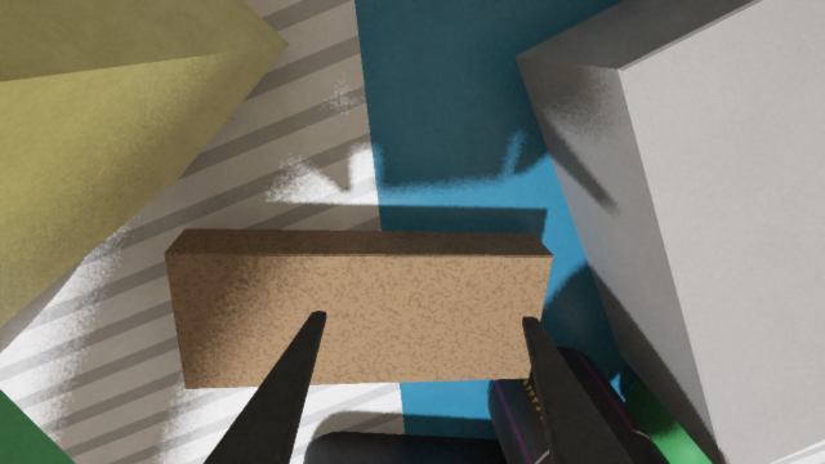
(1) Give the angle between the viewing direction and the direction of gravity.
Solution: 24 degrees
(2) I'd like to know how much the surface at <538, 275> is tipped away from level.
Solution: 0 degrees
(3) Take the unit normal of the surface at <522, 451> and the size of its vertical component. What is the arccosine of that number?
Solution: 90 degrees
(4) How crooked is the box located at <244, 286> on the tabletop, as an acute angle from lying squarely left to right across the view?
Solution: 4 degrees
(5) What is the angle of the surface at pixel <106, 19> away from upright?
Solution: 0 degrees
